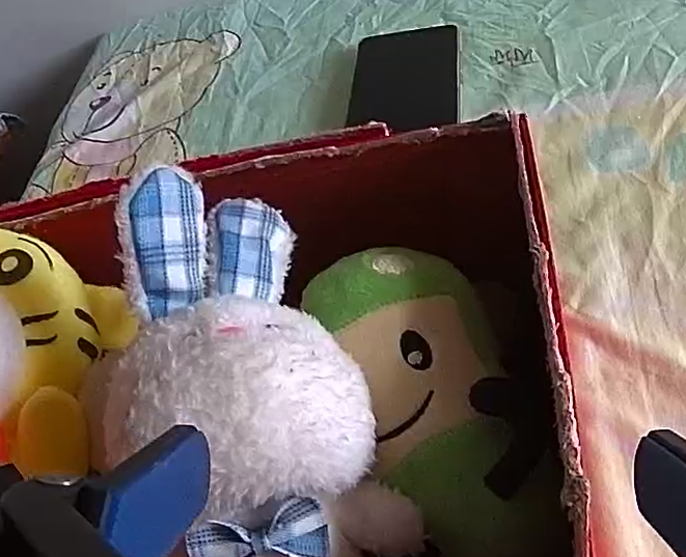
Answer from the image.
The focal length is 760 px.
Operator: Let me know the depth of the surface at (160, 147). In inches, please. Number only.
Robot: 21.3
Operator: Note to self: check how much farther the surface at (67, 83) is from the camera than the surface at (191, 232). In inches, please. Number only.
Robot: 19.9
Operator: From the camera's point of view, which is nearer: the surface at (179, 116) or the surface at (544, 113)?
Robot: surface at (544, 113)
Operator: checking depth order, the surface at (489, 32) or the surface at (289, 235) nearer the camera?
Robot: surface at (289, 235)
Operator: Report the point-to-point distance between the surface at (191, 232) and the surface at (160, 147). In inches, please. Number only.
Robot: 12.6
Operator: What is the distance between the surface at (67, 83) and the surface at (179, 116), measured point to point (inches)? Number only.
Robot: 10.3
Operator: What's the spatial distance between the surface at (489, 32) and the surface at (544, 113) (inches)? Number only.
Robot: 3.9
